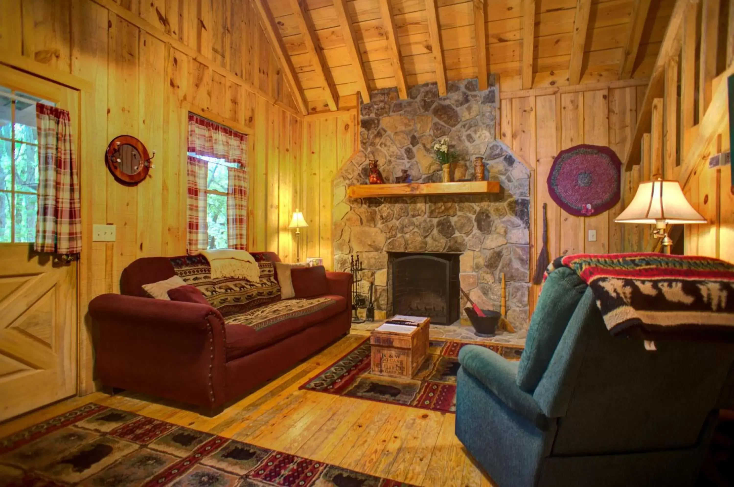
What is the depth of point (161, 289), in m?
2.676
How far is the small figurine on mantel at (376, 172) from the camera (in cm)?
490.6
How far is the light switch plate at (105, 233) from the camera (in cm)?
275.6
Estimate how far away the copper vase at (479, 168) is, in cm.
446.1
